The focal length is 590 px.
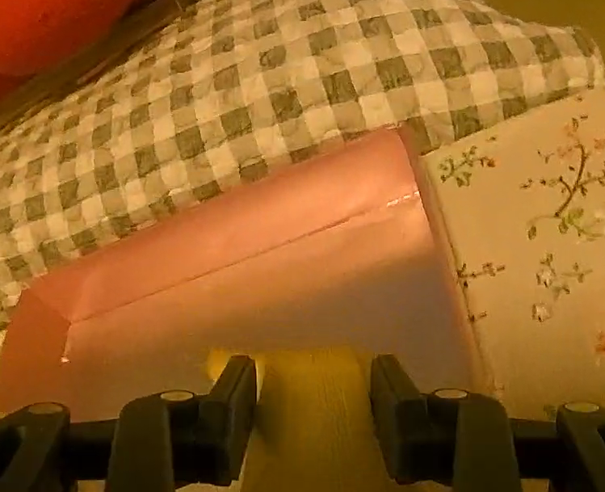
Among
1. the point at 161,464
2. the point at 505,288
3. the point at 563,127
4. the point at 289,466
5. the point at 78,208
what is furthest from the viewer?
the point at 78,208

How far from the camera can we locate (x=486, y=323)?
9.36 inches

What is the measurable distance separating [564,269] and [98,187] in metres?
0.27

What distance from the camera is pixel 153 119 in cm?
35.3

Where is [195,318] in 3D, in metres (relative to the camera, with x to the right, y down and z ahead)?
(-0.057, 0.039, 0.318)

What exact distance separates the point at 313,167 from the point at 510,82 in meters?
0.12

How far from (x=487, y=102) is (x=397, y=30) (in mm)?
64

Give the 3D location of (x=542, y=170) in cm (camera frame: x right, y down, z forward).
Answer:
(11.8, -3.6, 27.8)

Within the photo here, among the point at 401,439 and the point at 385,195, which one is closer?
the point at 401,439

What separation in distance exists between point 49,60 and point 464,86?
0.31 metres

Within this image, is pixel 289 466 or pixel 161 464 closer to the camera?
pixel 161 464

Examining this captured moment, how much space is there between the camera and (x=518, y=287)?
0.24 meters

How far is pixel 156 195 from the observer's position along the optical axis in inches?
13.61

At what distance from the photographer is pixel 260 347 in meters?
0.28

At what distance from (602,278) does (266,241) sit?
0.17 m

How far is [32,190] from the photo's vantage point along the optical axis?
374mm

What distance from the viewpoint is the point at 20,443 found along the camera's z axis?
8.0 cm

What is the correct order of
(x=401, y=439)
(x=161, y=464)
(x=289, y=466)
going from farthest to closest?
(x=289, y=466), (x=401, y=439), (x=161, y=464)

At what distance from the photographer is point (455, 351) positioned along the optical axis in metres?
0.23

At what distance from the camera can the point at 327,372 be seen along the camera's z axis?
13.2 cm

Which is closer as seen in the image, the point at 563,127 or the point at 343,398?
the point at 343,398

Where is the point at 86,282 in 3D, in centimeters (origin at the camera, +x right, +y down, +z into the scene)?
(-12.9, 2.2, 34.4)
